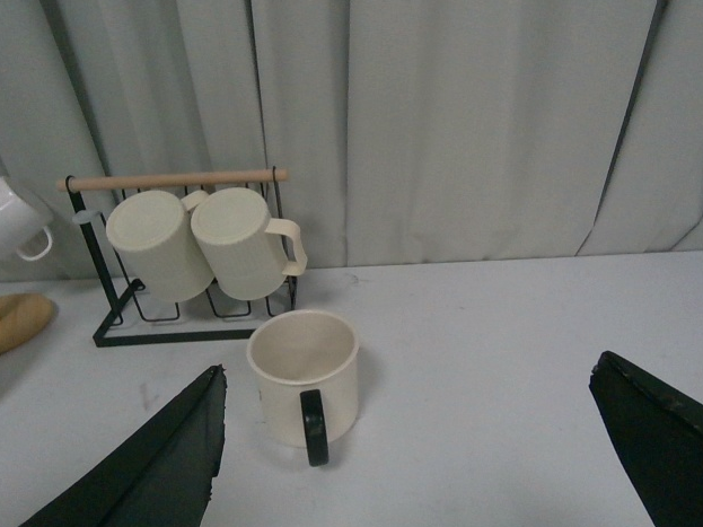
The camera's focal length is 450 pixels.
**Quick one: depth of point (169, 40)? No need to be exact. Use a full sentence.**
As far as I can tell, point (169, 40) is 46 cm from the camera.

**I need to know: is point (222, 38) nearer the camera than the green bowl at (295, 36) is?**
There isn't a green bowl in this view.

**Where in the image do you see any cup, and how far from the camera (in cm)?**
(275, 397), 35 cm

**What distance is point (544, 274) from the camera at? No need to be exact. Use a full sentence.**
Point (544, 274) is at a depth of 62 cm.

